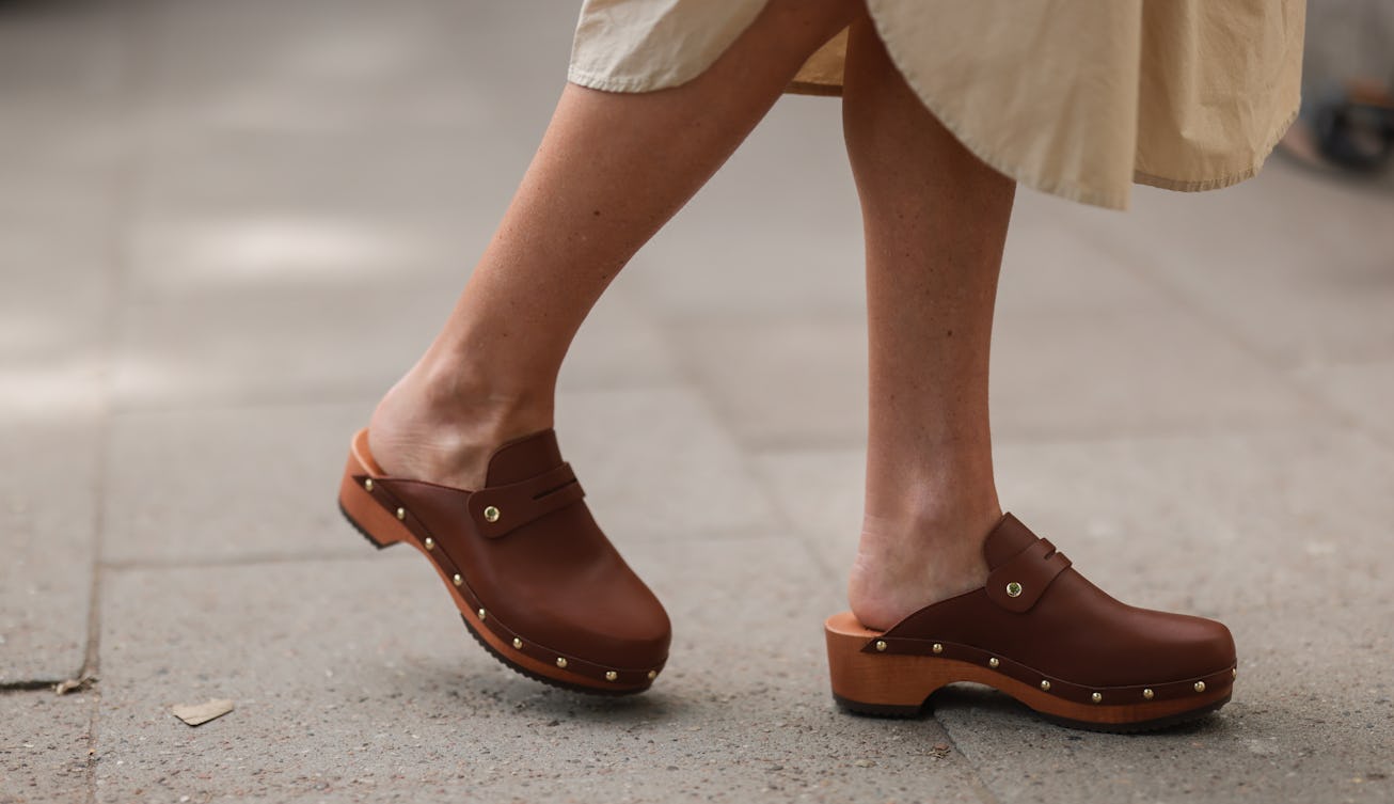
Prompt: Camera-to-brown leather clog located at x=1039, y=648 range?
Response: 1.55 m

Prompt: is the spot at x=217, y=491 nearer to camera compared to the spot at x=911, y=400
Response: Nope

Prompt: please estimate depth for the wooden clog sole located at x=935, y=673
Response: 1.57 m

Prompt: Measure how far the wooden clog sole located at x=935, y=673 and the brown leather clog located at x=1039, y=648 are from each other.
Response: 0.07 m

